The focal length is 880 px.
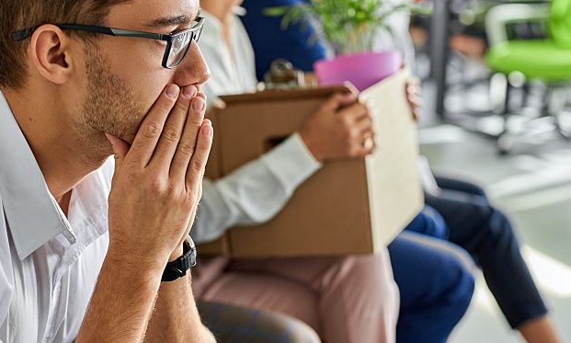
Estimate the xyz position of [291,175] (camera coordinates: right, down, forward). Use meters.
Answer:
(0.01, 0.01, 1.77)

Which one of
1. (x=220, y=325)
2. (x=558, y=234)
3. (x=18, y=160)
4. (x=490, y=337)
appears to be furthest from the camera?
(x=558, y=234)

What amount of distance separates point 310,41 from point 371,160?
0.52 m

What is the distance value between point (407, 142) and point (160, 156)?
105 cm

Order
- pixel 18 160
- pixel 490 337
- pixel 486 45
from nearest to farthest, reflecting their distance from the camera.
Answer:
1. pixel 18 160
2. pixel 490 337
3. pixel 486 45

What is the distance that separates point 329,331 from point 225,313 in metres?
0.31

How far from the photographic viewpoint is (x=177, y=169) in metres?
1.13

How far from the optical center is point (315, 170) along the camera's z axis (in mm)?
1796

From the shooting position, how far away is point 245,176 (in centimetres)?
177

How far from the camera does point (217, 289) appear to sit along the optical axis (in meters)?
1.83

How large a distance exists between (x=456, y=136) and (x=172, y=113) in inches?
169

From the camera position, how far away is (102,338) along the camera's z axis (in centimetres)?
108

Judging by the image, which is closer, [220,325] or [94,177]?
[94,177]

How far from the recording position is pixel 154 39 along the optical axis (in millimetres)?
1092

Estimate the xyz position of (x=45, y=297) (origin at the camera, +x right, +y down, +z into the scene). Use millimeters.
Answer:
(-325, 171, 1176)

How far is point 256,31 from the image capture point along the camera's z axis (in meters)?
2.27

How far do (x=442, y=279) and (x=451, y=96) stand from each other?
4.42m

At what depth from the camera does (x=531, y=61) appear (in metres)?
4.74

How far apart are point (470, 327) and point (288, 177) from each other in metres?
1.36

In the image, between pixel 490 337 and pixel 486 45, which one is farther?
pixel 486 45

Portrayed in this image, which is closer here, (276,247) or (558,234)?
(276,247)

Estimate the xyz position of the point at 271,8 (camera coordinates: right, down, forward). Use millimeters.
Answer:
(-35, -418, 2242)

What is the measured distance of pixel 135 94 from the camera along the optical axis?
1101mm
